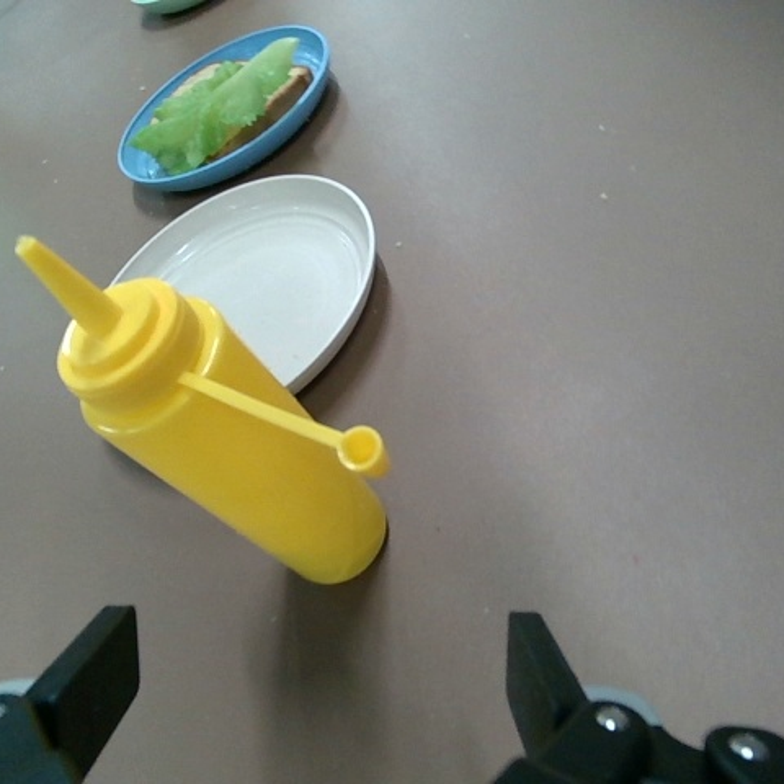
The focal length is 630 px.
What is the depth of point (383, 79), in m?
0.489
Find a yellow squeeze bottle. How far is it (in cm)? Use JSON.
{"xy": [167, 384], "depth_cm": 15.9}
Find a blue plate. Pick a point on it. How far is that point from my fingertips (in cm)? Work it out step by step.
Where the fingertips would meet: pixel (328, 624), depth ~ 16.4 cm
Blue plate: pixel (139, 164), depth ~ 52.6 cm
Ahead = object depth - fingertip depth = 52.6 - 16.4 = 36.2 cm
Right of the fingertips ~ -18.2 cm
Down from the fingertips ~ -25.3 cm
Straight-line distance = sqrt(ahead**2 + right**2 + down**2) = sqrt(36.2**2 + (-18.2)**2 + (-25.3)**2) = 47.8 cm
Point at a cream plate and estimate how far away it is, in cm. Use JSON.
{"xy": [280, 249], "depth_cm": 40.2}
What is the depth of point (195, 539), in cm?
31.0
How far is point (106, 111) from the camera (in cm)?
66.7
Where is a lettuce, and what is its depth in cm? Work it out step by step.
Location: (196, 121)
Edges: (153, 156), (297, 40)
Apparent size = sqrt((297 - 153)**2 + (156 - 40)**2) = 185 px
Physical size ~ 14.3 cm
Distance = focal length * physical size / apparent size = 630 * 14.3 / 185 = 48.7 cm
